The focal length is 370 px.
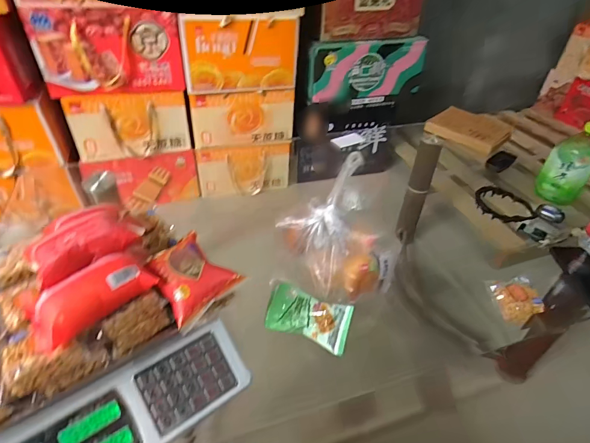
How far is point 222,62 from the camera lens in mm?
1285

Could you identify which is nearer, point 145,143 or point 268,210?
point 145,143

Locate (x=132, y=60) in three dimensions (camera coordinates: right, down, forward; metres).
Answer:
(-0.553, -0.547, 1.241)

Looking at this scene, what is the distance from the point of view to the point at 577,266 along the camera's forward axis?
811 mm

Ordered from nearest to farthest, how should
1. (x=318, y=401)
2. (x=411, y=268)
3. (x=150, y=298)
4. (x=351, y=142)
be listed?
1. (x=150, y=298)
2. (x=318, y=401)
3. (x=411, y=268)
4. (x=351, y=142)

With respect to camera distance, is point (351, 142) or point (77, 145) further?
point (351, 142)

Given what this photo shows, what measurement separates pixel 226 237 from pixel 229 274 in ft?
4.28

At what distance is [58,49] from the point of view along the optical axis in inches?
45.80

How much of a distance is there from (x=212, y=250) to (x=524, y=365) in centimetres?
128.1

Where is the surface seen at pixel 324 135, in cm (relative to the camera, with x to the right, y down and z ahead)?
(13.2, -38.3, 162.0)

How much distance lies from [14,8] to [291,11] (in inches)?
33.03

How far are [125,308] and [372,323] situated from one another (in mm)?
992

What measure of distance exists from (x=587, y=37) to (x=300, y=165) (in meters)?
1.78

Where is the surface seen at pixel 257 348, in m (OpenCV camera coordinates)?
(-0.125, 0.421, 1.209)

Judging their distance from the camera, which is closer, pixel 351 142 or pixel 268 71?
pixel 268 71

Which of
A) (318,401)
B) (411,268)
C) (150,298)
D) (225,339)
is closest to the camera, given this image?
(150,298)

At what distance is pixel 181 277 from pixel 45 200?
127.3 centimetres

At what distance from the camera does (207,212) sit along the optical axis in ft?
5.51

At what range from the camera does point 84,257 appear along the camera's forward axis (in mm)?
440

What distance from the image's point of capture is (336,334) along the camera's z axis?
1.913ft

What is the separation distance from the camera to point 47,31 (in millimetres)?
1132

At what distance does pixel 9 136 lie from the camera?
48.97 inches

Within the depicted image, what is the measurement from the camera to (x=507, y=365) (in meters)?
1.05
